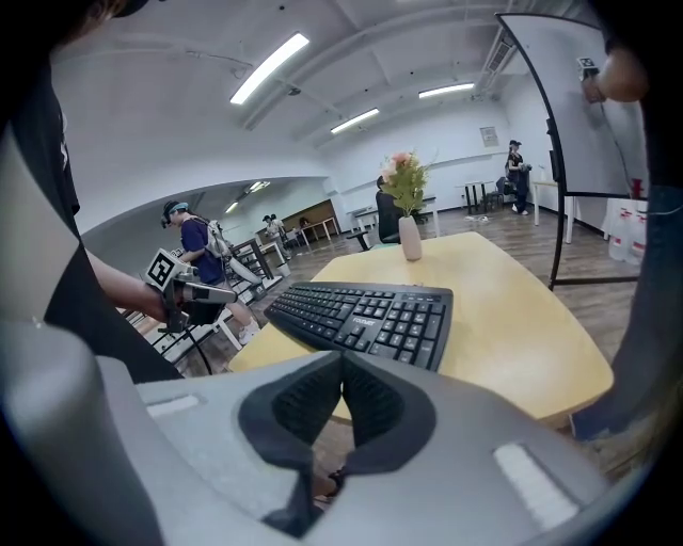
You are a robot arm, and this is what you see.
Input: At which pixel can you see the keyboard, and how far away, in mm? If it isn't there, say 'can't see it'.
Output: [369, 315], 251 millimeters
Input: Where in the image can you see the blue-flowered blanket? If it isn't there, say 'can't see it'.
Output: can't see it
